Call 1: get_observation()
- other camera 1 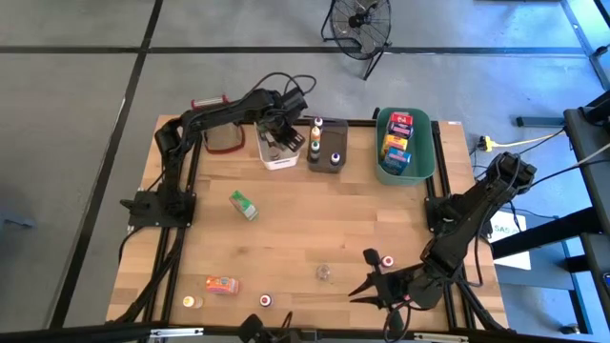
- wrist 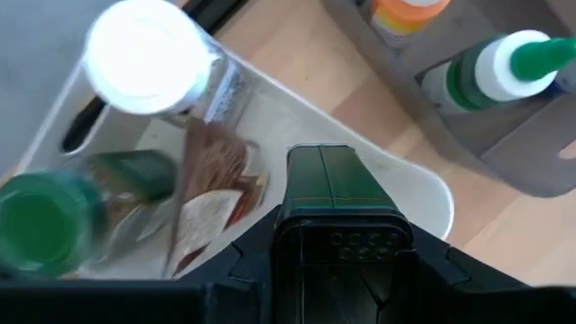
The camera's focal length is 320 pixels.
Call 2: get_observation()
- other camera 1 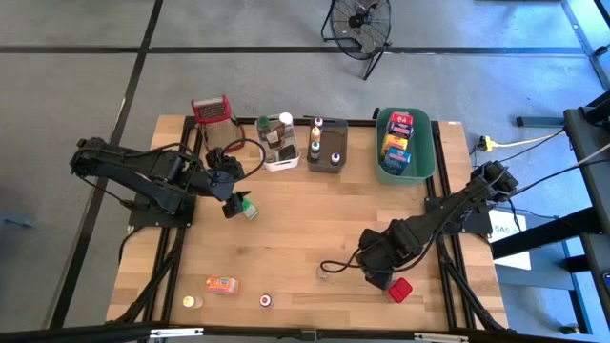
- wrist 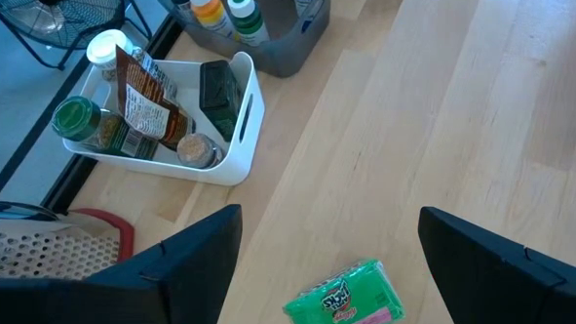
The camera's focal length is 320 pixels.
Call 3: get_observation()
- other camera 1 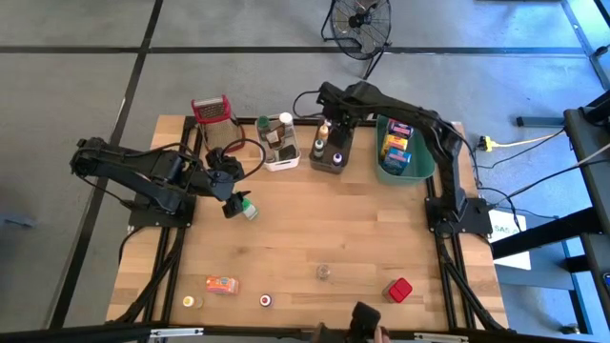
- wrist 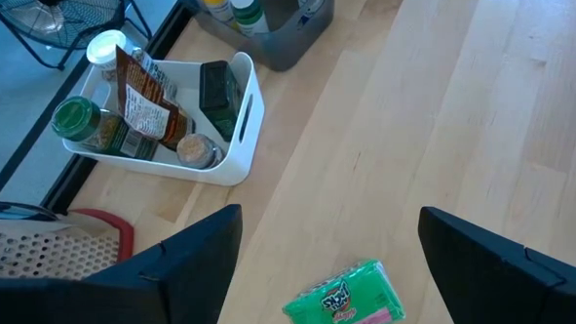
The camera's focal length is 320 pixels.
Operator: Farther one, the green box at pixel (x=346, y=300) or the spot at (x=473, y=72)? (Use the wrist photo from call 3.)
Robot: spot at (x=473, y=72)
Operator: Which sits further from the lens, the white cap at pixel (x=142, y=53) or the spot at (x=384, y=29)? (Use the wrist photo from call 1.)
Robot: spot at (x=384, y=29)
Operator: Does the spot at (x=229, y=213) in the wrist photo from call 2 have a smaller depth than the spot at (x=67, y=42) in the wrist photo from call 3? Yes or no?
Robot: yes
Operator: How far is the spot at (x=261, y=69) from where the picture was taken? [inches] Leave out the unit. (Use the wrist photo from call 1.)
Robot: 9.0
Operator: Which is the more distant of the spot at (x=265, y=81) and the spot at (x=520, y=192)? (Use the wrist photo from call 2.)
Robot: spot at (x=265, y=81)
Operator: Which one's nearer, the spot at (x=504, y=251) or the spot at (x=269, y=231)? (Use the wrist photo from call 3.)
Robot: spot at (x=504, y=251)
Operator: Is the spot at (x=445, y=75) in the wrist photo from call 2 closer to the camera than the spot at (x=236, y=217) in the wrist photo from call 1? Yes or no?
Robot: no
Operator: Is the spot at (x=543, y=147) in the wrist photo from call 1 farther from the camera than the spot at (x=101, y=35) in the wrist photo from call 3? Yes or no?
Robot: no
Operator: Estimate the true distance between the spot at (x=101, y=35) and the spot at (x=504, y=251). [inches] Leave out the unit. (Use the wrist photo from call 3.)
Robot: 15.7
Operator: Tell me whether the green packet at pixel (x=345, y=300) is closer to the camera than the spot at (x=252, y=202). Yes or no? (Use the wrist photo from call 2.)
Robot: yes
